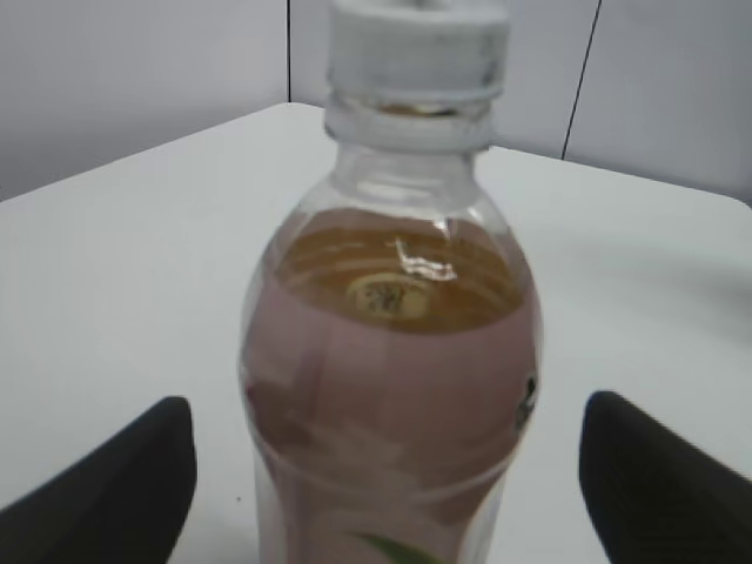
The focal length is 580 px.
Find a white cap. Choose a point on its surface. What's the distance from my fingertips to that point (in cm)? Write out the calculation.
Where the fingertips would meet: at (389, 433), depth ≈ 12.0 cm
White cap: at (397, 52), depth ≈ 66.4 cm
Ahead = object depth − fingertip depth = 66.4 − 12.0 = 54.4 cm
Right of the fingertips ≈ 2.2 cm
Down from the fingertips ≈ -27.6 cm
Total distance = √(ahead² + right² + down²) = √(54.4² + 2.2² + (-27.6)²) = 61.0 cm
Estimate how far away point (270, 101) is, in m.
0.75
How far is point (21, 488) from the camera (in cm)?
23.8
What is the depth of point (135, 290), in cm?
36.7
